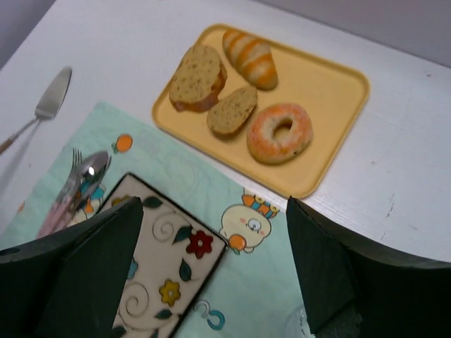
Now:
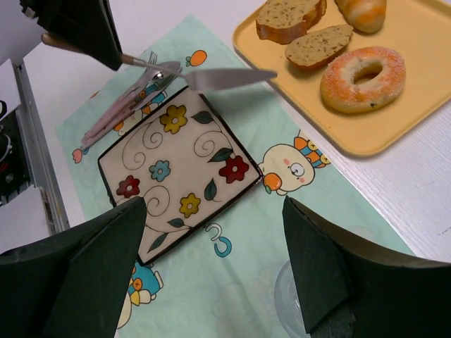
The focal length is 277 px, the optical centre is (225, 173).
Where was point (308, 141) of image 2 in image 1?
[254, 196]
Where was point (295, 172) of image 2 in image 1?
[253, 227]
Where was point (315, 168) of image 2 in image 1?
[269, 219]
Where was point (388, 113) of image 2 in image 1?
[309, 154]
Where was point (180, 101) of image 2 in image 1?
[122, 192]
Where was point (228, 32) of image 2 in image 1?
[145, 112]
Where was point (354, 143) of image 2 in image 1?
[292, 187]
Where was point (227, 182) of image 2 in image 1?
[198, 257]
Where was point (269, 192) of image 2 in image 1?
[238, 253]
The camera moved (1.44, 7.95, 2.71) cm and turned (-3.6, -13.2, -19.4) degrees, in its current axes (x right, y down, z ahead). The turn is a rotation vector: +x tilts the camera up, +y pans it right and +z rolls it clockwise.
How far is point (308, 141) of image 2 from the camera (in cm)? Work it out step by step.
Match in image 1: (254, 196)
Lens distortion: small
Corrected for the turn = (254, 196) rotated by (3.6, 13.2, 19.4) degrees = (313, 199)
Parallax in y = 199 - 141 = 58 px
Pixels from centre = 199 - 173 = 26 px
Depth = (focal length · move down - pixels from centre · move ahead) / parallax = (277 · 7.95 - 26 · 2.71) / 58 = (2202.15 - 70.46) / 58 = 2131.69 / 58 = 36.8 cm
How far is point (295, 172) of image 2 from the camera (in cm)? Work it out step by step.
Match in image 1: (253, 227)
Lens distortion: small
Corrected for the turn = (253, 227) rotated by (3.6, 13.2, 19.4) degrees = (301, 229)
Parallax in y = 229 - 172 = 57 px
Pixels from centre = 229 - 173 = 56 px
Depth = (focal length · move down - pixels from centre · move ahead) / parallax = (277 · 7.95 - 56 · 2.71) / 57 = (2202.15 - 151.76) / 57 = 2050.39 / 57 = 36.0 cm
